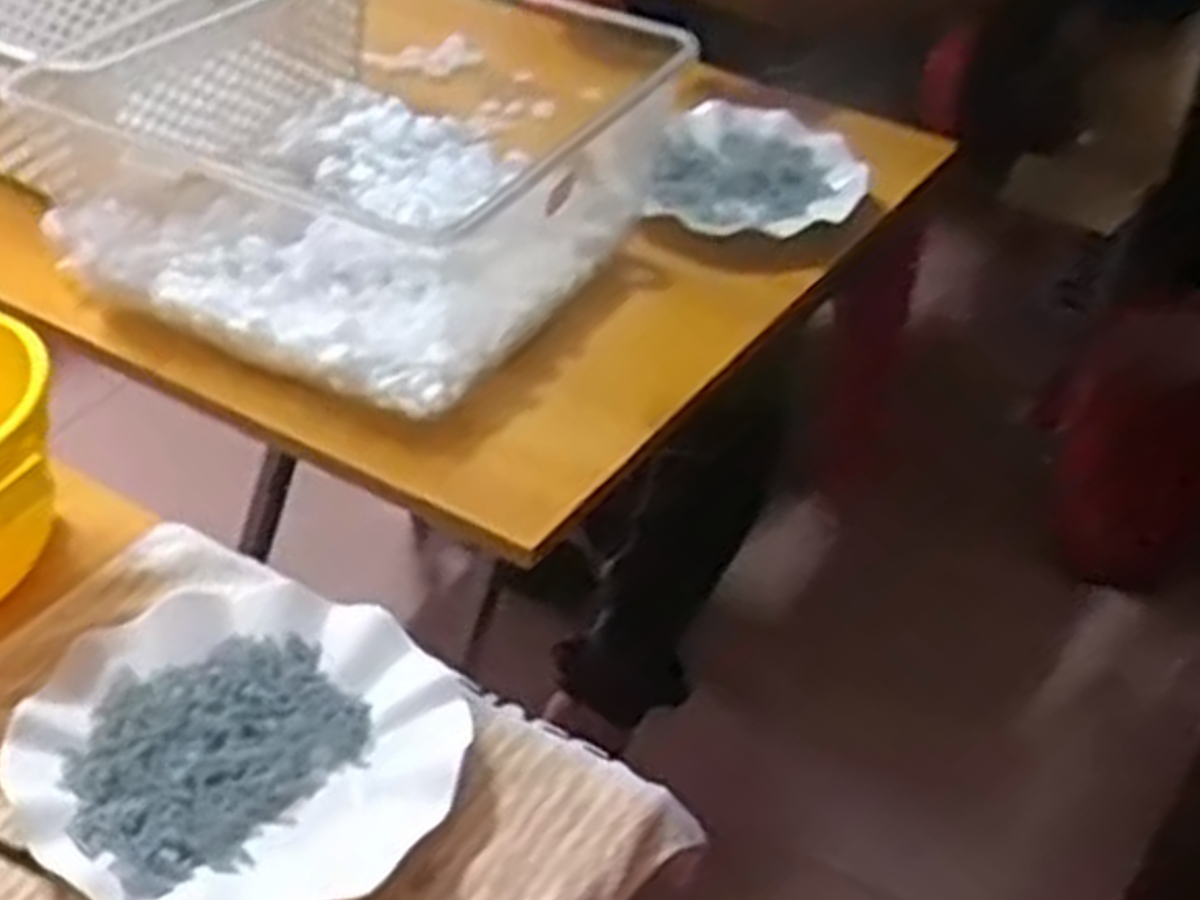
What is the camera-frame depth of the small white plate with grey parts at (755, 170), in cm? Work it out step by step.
Edge pixels: (653, 159), (868, 195)
Real size across the view ~ 15.7 cm
Size in pixels = sqrt((868 - 653)**2 + (195 - 159)**2) = 218 px
Focal length ~ 1460 px
Distance = focal length * real size / size in pixels = 1460 * 15.7 / 218 = 105.1 cm
